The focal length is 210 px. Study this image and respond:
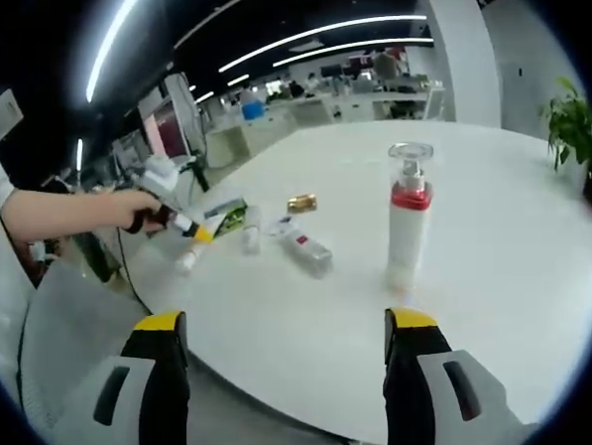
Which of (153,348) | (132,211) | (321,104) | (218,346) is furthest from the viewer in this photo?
(321,104)

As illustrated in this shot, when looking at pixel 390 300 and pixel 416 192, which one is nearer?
pixel 416 192

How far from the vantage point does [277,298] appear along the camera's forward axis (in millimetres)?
272

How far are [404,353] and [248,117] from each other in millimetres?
3308

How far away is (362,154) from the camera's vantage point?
0.616 meters

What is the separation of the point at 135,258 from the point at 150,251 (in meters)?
0.061

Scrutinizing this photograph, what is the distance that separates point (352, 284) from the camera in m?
0.259

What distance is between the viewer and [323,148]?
761 mm

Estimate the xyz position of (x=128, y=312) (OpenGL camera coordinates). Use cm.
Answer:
(-33.3, -18.3, -29.2)

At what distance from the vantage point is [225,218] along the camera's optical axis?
49.2 cm

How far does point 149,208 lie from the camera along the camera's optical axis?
0.300 meters

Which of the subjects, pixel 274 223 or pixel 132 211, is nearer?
pixel 132 211

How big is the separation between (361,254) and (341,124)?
0.990 meters

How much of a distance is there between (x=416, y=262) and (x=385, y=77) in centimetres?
424.8

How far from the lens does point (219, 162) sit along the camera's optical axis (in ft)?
11.624

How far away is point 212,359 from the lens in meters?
0.207

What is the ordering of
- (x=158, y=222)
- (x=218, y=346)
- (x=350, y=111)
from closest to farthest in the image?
(x=218, y=346) → (x=158, y=222) → (x=350, y=111)

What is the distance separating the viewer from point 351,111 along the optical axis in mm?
2098

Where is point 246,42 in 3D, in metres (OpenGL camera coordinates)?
(-1.075, 4.165, -3.416)

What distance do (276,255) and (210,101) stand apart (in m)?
5.949

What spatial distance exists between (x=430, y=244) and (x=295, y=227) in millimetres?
240

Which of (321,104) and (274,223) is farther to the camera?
(321,104)

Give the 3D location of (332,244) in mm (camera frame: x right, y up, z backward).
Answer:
(59, -36, -331)
